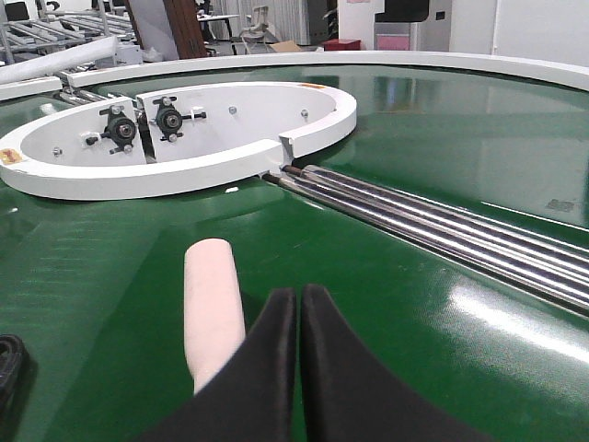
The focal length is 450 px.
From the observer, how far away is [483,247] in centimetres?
44.3

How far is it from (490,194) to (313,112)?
538 millimetres

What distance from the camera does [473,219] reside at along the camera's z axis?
19.49 inches

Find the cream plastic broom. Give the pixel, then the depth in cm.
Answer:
[213, 295], 30.6 cm

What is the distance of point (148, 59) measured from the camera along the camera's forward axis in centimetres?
206.1

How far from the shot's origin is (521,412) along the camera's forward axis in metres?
0.278

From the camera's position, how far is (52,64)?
1.753 m

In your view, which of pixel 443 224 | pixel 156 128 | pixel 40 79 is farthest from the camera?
pixel 40 79

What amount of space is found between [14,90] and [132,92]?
0.332m

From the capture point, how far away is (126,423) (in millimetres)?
290

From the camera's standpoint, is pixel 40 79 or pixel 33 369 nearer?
pixel 33 369

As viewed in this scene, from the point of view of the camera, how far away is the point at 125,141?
1.026 m

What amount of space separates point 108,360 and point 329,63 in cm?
137.5

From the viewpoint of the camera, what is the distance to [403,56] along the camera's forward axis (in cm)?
141.5

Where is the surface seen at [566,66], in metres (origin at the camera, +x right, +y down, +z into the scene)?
(0.618, -0.317, 1.043)

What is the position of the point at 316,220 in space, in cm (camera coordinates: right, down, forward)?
(2.5, 1.7, 51.7)

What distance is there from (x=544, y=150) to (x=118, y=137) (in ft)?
2.721

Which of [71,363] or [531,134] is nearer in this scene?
[71,363]
